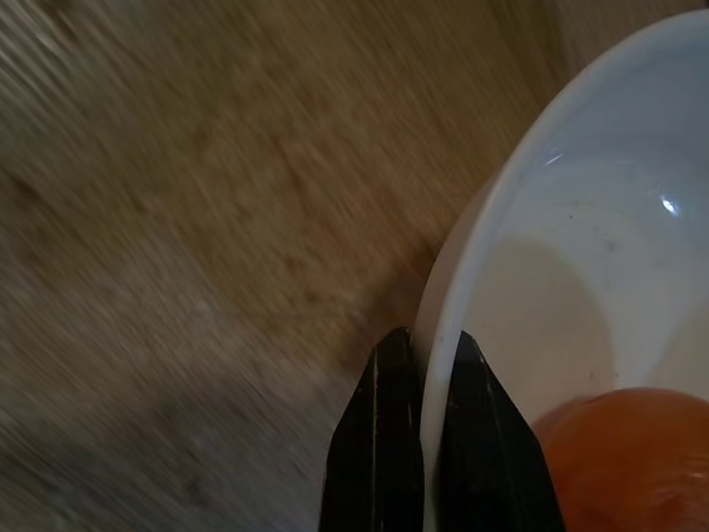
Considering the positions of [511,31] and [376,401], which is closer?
[376,401]

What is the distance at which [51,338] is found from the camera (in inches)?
5.10

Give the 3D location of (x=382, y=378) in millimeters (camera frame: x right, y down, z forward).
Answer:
(4, 18, 80)

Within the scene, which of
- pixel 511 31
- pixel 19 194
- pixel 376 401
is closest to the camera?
pixel 376 401

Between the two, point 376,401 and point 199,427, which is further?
point 199,427

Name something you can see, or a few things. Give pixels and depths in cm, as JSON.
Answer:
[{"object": "white bowl", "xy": [598, 273], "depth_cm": 13.8}]

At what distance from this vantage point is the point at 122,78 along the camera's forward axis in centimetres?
13.3

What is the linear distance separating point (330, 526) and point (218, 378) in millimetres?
92

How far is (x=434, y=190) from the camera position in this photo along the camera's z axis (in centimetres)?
17.5

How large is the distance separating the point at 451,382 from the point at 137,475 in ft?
0.342

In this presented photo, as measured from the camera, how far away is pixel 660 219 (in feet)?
0.458

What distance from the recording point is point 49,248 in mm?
128

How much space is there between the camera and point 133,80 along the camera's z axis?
0.441 feet

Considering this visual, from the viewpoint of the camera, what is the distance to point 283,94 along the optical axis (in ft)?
0.498

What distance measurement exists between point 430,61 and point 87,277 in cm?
12.6

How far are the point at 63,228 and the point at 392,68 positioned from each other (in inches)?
4.29

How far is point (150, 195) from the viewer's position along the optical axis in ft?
0.452

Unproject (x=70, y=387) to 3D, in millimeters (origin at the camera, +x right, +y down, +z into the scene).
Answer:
(-72, 31, 132)
